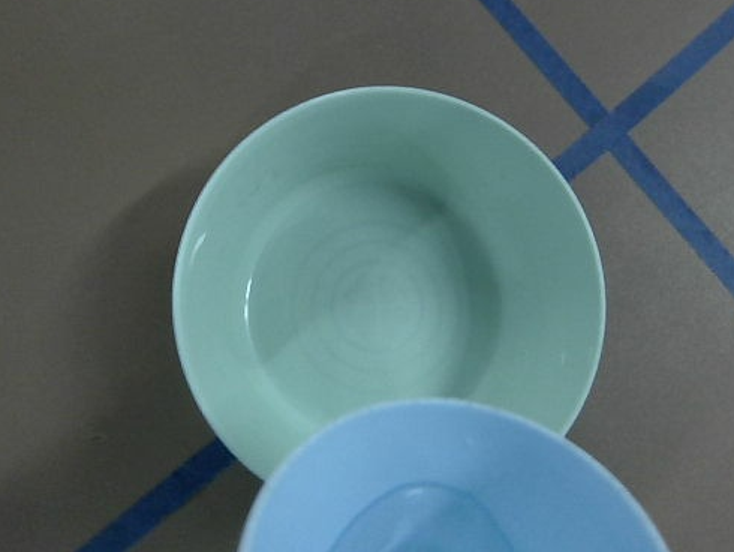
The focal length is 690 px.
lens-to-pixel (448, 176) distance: 221 millimeters
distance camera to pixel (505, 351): 221 millimeters
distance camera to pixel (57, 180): 228 millimeters
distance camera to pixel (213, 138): 235 millimeters
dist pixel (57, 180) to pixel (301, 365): 101 millimeters
